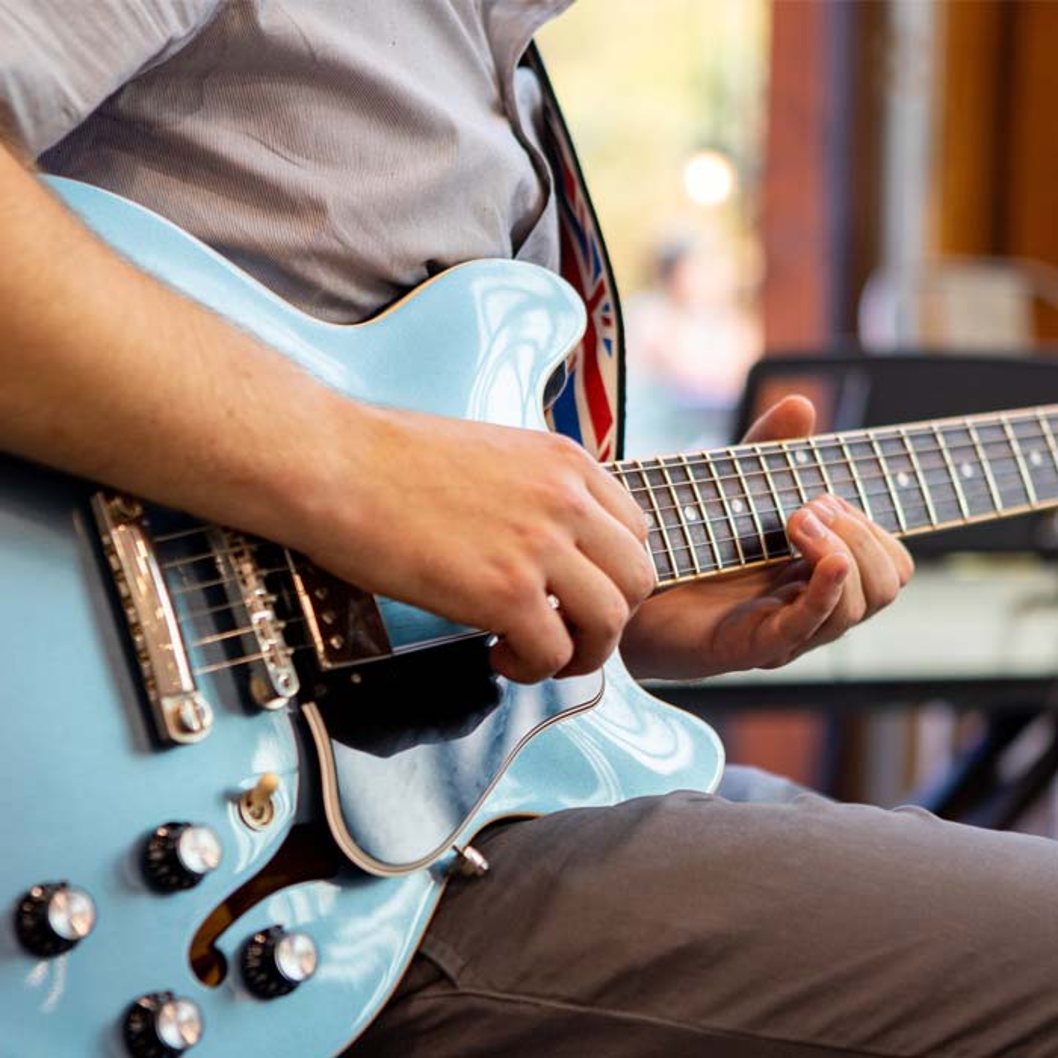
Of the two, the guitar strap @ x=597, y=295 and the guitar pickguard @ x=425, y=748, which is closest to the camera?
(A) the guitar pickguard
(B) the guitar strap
A
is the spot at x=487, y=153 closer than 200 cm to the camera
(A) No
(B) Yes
B
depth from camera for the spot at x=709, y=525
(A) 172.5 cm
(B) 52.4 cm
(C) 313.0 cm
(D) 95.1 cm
D
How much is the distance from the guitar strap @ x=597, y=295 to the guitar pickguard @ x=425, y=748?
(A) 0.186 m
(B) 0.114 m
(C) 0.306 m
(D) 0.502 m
C
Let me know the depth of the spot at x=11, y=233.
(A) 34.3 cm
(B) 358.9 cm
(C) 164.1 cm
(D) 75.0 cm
D
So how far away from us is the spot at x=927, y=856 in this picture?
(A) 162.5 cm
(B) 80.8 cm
B
